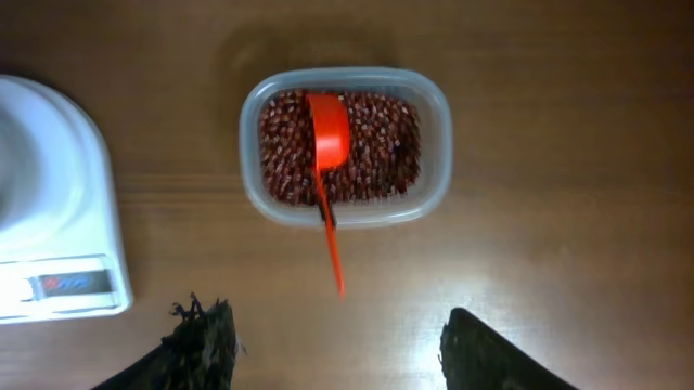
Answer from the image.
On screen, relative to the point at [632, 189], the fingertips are lower.
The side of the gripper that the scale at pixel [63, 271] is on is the left.
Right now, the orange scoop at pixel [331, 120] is 19 cm from the gripper tips.
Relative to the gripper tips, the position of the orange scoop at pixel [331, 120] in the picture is higher.
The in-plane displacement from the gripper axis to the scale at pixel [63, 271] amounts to 26 cm to the left and 13 cm down.
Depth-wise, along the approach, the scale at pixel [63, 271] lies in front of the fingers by 19 cm.
